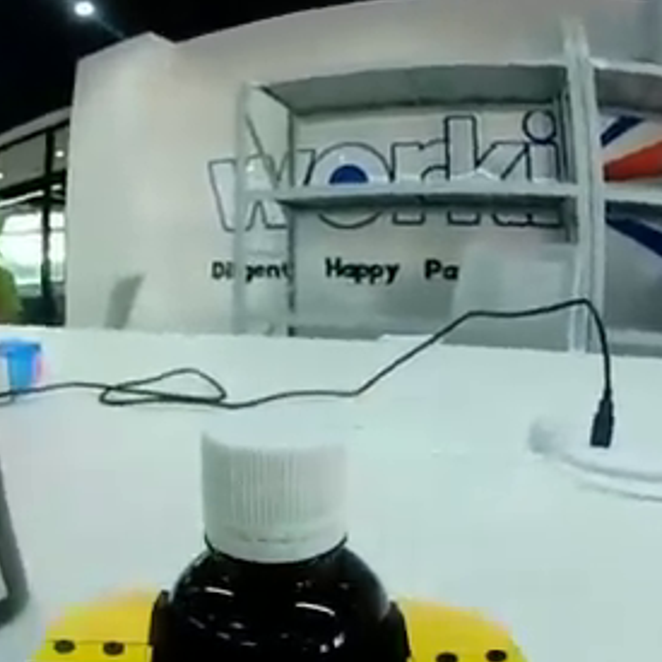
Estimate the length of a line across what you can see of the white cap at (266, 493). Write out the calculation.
Real size: about 2.5 cm
Edges: (203, 493), (345, 493)
Size in pixels = 345 - 203 = 142 px
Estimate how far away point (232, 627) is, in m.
0.081
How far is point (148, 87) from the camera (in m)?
2.876
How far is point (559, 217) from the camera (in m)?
2.167
